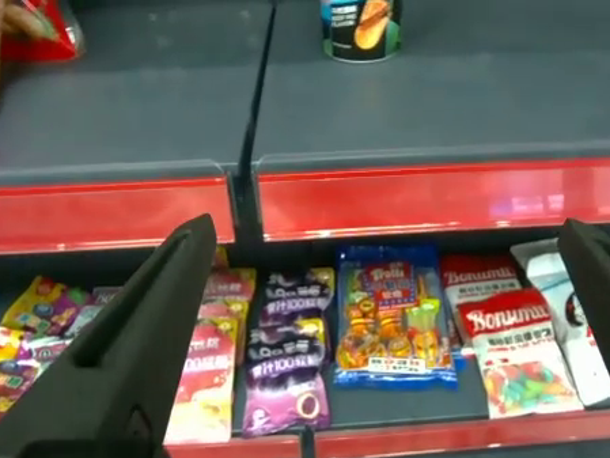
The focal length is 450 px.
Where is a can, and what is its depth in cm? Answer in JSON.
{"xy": [359, 21], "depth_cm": 33.6}
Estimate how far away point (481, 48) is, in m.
0.37
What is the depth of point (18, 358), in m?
0.62
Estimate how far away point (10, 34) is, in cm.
37.1
